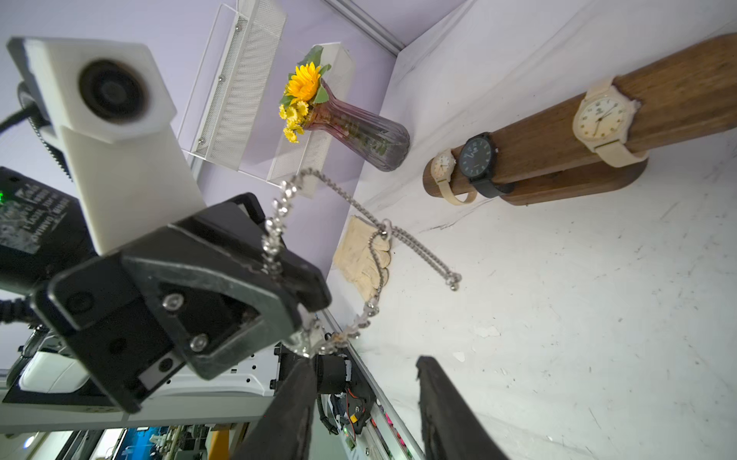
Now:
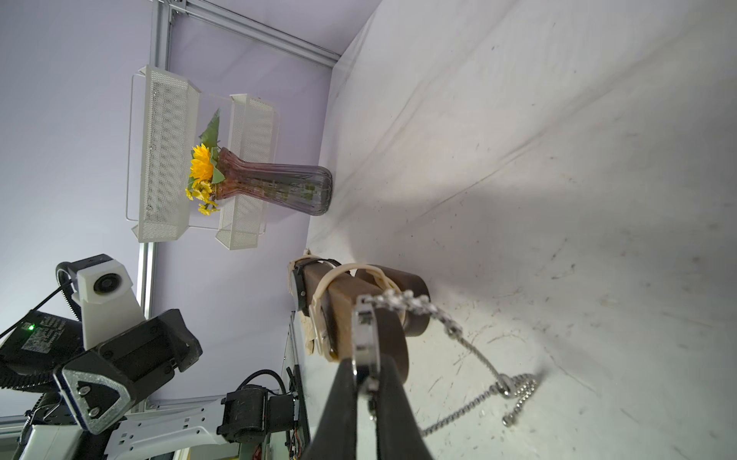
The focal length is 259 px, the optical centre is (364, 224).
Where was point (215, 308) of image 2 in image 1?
hidden
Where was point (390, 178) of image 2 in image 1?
[541, 89]
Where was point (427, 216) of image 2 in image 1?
hidden
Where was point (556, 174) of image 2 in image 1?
out of view
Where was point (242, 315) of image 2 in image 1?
hidden
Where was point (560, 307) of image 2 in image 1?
out of view
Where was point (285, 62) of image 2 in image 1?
[356, 38]
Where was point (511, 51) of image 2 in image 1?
out of view
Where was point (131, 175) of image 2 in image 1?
[191, 102]
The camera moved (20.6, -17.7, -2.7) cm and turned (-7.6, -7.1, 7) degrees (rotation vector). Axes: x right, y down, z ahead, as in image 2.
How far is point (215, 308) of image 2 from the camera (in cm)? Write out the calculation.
Same point in image 1: hidden, so can't triangulate
Depth ~ 77.5 cm
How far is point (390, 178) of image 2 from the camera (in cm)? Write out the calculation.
Same point in image 1: (541, 89)
Lens distortion: small, but non-square pixels can throw off triangulation
Depth ~ 29.7 cm
